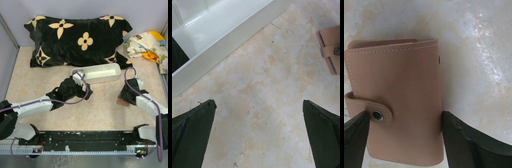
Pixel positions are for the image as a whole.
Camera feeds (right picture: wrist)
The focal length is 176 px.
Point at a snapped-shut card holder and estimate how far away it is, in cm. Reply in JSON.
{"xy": [401, 88], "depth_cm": 12.7}
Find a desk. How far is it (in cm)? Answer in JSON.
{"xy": [502, 52], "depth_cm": 13.3}
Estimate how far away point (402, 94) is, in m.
0.13
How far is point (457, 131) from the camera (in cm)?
10.1
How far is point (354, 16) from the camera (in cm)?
13.9
